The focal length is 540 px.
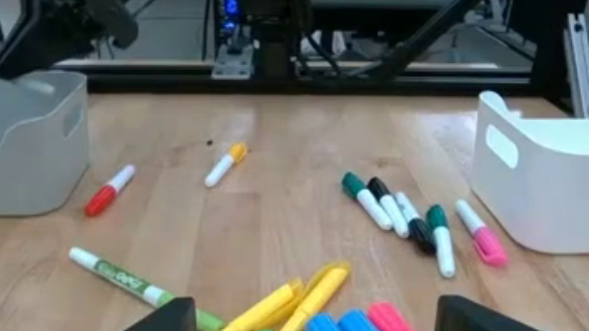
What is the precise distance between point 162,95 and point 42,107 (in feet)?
0.772

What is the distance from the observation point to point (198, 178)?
501 mm

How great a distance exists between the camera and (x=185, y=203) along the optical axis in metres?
0.455

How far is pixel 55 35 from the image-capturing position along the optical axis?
0.432m

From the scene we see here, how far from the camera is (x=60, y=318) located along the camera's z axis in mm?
313

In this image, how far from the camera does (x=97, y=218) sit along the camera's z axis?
0.425m

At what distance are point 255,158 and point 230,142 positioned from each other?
0.050 meters

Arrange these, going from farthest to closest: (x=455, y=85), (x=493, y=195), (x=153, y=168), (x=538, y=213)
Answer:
(x=455, y=85), (x=153, y=168), (x=493, y=195), (x=538, y=213)

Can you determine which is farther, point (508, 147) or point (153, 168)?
point (153, 168)

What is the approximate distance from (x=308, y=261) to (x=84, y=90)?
0.849 feet

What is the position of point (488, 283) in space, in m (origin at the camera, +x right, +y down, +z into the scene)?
(0.130, 0.080, 0.365)

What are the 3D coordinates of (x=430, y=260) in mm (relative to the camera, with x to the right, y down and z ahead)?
(97, 68, 388)

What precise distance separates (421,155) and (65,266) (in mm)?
365

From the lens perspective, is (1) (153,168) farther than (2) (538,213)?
Yes

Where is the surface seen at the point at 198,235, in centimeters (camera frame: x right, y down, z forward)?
(-7.4, 5.4, 40.7)

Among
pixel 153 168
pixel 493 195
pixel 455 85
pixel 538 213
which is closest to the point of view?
pixel 538 213

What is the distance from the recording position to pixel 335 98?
0.736 meters

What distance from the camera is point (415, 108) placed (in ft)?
2.322

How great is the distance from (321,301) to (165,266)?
0.115 meters

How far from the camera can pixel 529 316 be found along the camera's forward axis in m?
0.335

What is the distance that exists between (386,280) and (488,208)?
14.3cm

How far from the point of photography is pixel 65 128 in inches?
17.12

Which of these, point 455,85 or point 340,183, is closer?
point 340,183
